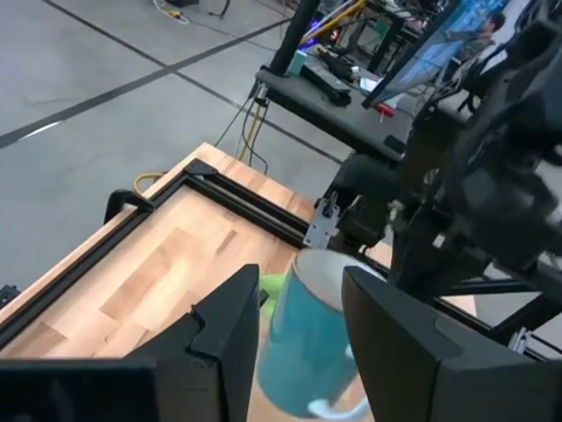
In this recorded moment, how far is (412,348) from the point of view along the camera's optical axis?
0.066 metres

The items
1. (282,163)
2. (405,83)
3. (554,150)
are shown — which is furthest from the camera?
(282,163)

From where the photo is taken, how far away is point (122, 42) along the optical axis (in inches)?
122.91

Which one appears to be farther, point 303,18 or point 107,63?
point 107,63

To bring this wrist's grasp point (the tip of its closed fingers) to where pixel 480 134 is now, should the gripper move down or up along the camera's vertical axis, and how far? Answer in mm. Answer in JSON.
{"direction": "up", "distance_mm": 72}

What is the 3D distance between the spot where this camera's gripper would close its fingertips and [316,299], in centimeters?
16.6

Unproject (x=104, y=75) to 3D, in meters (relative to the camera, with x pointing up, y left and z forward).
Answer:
(0.962, 1.255, 2.651)

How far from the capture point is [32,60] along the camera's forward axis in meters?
2.428

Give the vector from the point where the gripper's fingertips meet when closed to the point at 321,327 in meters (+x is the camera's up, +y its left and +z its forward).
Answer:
(-0.063, -0.022, 0.162)

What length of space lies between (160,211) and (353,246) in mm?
384

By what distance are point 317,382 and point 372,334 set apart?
229mm

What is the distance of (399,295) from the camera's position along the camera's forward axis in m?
0.086

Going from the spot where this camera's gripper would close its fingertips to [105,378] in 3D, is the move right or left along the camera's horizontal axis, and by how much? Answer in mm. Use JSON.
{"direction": "left", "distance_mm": 23}

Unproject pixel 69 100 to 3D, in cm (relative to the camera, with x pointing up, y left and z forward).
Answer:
(68.3, 130.7, 229.0)

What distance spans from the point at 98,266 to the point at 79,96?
2.185 m

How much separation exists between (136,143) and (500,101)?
224.3cm

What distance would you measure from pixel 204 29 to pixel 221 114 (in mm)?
1740

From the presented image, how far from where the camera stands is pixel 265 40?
4443mm

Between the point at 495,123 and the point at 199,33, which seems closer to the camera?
the point at 495,123

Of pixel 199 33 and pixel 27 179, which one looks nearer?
pixel 27 179

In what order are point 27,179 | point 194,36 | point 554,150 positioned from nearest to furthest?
point 554,150 < point 27,179 < point 194,36

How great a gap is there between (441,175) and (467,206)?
4.2 centimetres

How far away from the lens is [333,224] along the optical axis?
83.9 centimetres

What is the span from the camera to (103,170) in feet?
6.393

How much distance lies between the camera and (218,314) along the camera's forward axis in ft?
0.241

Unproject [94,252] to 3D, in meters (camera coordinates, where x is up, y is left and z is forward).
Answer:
(-0.065, 0.292, 0.579)

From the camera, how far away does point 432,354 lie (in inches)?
2.37
